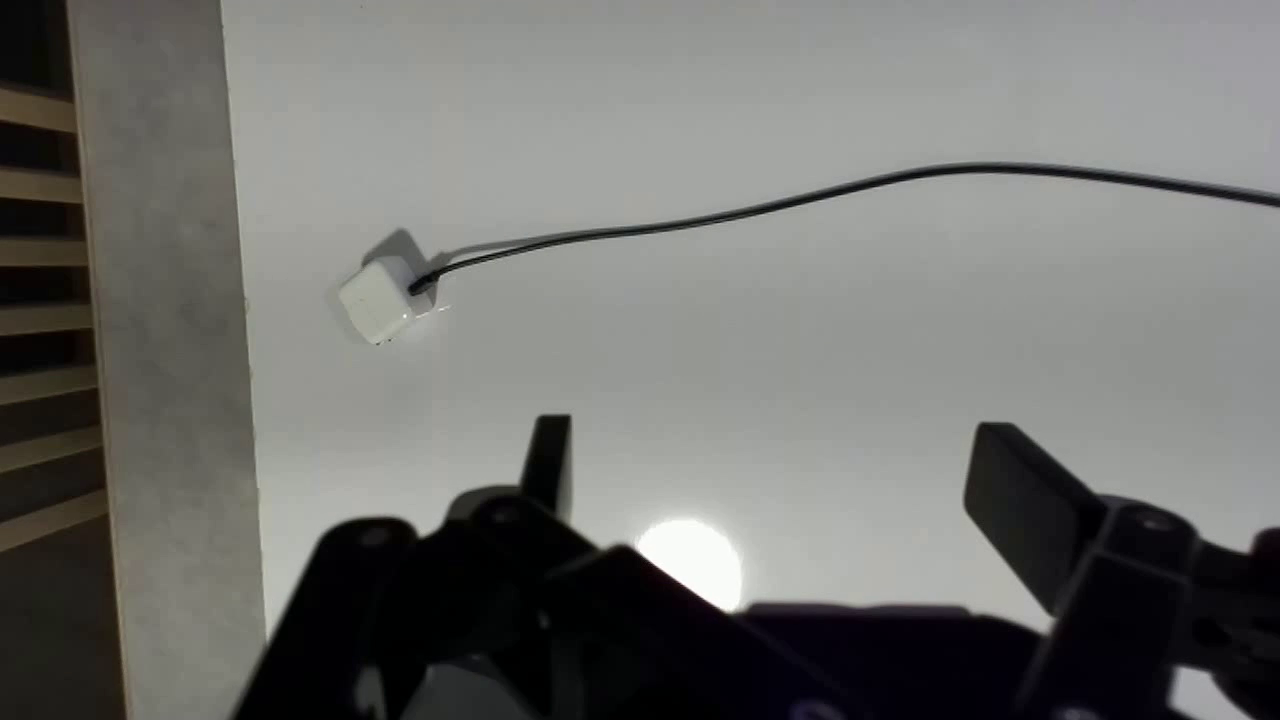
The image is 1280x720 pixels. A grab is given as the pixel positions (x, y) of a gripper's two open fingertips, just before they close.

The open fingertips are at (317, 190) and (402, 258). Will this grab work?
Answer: No

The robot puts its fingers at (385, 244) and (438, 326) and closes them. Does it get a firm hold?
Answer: Yes

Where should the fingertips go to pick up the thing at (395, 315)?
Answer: [[388, 241], [446, 319]]

